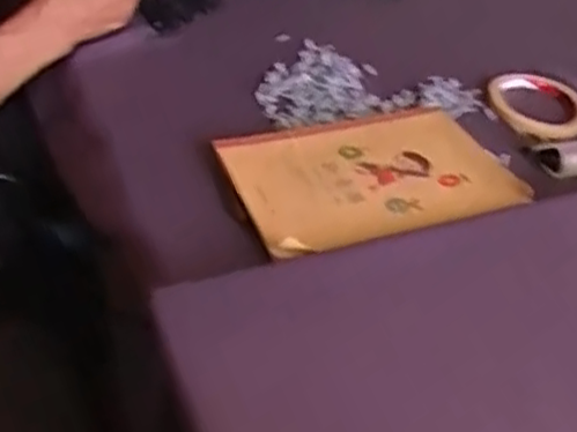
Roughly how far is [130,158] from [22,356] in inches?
14.48

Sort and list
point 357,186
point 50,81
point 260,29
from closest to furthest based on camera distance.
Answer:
point 357,186
point 50,81
point 260,29

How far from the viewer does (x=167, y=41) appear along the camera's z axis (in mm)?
746

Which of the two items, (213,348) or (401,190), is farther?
(401,190)

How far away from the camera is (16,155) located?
694mm

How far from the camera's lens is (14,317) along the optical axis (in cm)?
82.6

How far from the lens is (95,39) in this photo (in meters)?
0.74

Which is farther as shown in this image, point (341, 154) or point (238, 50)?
point (238, 50)

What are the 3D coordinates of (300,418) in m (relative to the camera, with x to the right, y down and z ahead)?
(0.008, 0.135, 0.512)

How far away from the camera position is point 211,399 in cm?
49.6

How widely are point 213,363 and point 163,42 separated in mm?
375

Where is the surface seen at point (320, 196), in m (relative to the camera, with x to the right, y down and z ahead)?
(0.025, -0.015, 0.588)

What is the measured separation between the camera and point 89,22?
714mm

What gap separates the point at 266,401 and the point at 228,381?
31mm

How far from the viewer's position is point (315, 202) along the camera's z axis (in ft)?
1.92

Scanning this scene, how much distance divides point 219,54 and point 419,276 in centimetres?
31.4

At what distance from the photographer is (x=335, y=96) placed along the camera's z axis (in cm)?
71.4

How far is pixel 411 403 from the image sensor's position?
523 mm

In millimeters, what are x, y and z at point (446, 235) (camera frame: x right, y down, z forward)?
(111, 13, 533)

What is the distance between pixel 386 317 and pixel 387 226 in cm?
8.2

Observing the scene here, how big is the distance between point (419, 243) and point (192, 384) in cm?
17.8

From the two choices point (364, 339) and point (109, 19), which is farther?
point (109, 19)

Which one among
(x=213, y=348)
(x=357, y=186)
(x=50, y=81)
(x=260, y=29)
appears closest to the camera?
(x=213, y=348)
